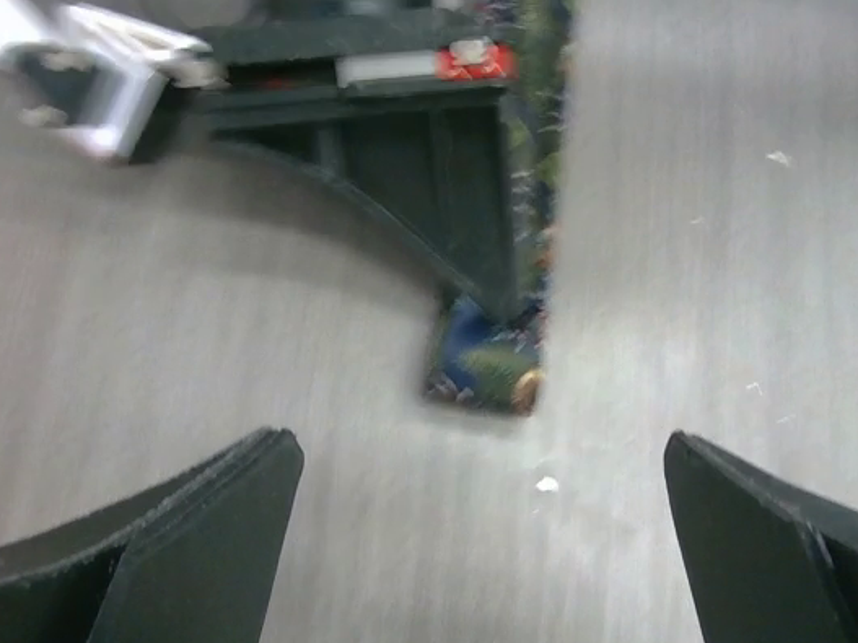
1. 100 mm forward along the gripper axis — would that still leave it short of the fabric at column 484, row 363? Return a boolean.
False
